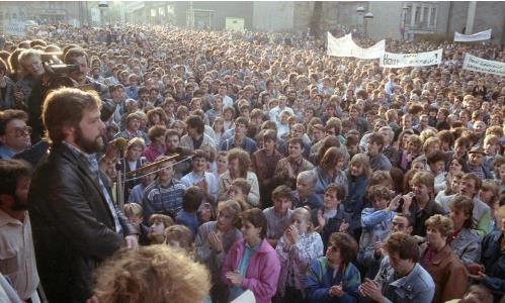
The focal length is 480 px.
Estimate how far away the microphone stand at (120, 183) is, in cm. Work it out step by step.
Edge pixels: (119, 151), (120, 208)
Actual size ≈ 37.2 cm
Apparent size = sqrt((120 - 119)^2 + (208 - 151)^2) = 57 px
Distance = focal length * actual size / apparent size = 480 * 37.2 / 57 = 313.3 cm
